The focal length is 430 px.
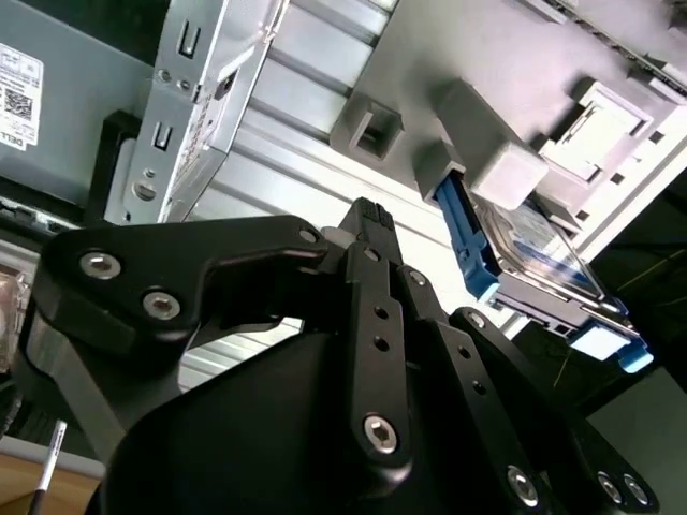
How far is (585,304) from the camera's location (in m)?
0.233

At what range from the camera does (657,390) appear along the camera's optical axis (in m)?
1.565

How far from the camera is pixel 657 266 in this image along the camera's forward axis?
137.9 centimetres

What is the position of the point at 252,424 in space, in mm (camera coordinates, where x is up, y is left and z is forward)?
(-26, 14, 65)

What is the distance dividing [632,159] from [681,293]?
145.2 centimetres

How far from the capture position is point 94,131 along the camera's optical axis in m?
0.177

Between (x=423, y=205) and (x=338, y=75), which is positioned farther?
(x=423, y=205)

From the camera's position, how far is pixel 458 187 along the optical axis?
11.67 inches

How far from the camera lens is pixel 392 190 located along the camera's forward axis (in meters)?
0.363

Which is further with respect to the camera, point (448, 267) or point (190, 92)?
point (448, 267)

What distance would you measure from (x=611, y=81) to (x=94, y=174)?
0.333 meters

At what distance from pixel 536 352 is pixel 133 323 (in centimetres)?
174.5

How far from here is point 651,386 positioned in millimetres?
1587

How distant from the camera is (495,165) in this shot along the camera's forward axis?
0.639 ft

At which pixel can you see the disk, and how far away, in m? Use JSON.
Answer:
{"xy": [534, 248], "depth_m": 0.259}

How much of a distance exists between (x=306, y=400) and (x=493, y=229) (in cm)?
20.6

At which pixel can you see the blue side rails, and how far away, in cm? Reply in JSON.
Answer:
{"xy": [465, 232], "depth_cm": 25.5}

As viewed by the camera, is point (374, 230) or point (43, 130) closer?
point (374, 230)

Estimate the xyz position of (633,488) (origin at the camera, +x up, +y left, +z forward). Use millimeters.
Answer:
(-46, -58, 83)

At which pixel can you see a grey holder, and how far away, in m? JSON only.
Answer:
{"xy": [487, 161], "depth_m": 0.197}
